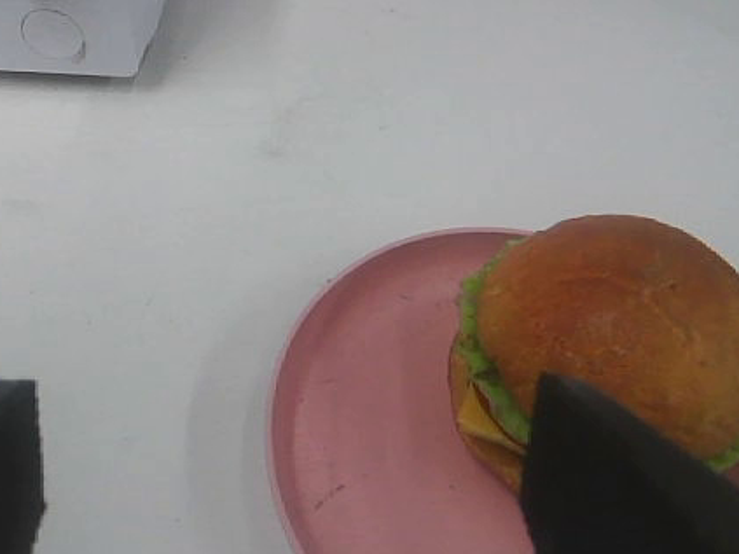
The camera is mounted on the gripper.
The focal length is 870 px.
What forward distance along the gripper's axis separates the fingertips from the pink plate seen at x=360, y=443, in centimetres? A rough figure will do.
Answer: In the gripper's forward direction, the gap from the tips to the pink plate seen at x=360, y=443 measures 22 centimetres.
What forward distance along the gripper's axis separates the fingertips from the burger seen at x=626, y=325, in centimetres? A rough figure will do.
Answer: In the gripper's forward direction, the gap from the tips to the burger seen at x=626, y=325 measures 16 centimetres.
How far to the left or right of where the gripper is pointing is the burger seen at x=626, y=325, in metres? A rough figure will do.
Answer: The lateral offset of the burger seen at x=626, y=325 from the gripper fingertips is 0.12 metres to the right.
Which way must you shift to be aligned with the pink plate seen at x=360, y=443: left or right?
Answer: The lateral correction needed for the pink plate seen at x=360, y=443 is to the right.
